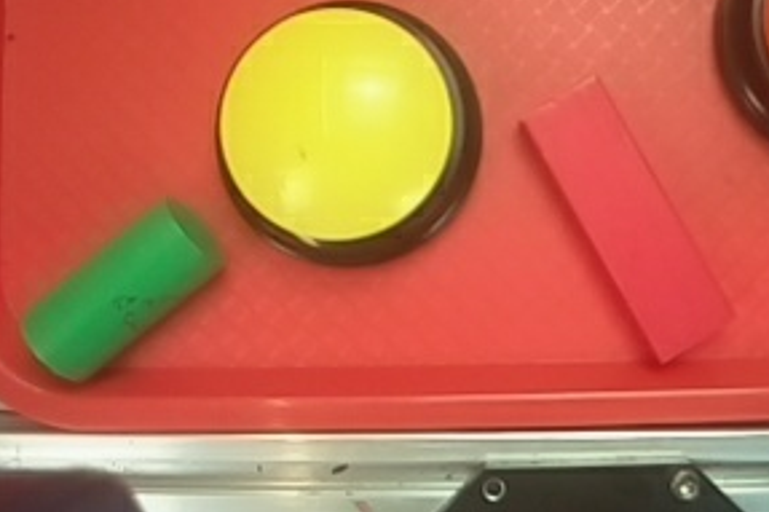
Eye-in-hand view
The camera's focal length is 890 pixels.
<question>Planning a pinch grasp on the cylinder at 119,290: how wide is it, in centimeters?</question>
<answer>Around 3.0 cm, I'd say.</answer>
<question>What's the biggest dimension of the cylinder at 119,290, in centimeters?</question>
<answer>I'd say 6.6 cm.</answer>
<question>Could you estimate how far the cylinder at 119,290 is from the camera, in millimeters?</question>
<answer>Approximately 275 mm.</answer>
